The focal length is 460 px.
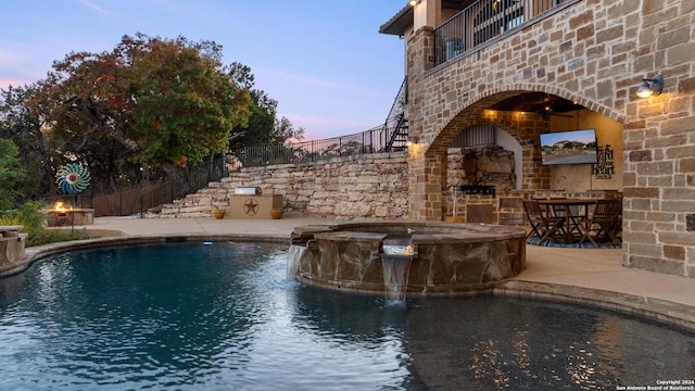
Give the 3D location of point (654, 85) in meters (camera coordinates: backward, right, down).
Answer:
(-5.70, 3.80, -1.37)

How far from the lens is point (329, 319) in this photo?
14.1 ft

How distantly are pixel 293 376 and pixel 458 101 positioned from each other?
8563 mm

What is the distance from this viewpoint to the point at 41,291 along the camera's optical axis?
551 cm

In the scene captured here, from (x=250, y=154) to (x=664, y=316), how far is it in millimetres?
16500

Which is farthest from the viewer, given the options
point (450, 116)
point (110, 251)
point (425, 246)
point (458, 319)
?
point (450, 116)

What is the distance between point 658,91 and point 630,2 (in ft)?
4.45

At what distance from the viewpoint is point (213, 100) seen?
17.8 m

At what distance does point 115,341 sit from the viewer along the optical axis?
147 inches

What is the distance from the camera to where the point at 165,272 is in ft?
22.2

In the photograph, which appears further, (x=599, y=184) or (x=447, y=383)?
(x=599, y=184)

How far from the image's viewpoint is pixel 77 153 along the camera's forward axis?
22.5 metres

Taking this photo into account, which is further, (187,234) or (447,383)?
(187,234)

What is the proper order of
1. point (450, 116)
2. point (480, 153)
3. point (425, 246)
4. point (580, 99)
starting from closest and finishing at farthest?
point (425, 246) → point (580, 99) → point (450, 116) → point (480, 153)

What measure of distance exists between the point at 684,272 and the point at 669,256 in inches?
9.5

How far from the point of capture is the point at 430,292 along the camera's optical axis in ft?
16.9

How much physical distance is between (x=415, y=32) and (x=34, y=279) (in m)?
10.2

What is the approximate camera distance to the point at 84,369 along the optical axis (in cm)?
314

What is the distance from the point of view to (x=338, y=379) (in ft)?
9.75

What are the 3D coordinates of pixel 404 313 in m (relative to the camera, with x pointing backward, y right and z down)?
(-4.48, 0.56, 1.15)

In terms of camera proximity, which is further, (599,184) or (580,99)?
(599,184)

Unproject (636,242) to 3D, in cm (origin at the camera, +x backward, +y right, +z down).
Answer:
(-607, 382, 62)

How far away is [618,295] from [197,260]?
617 cm
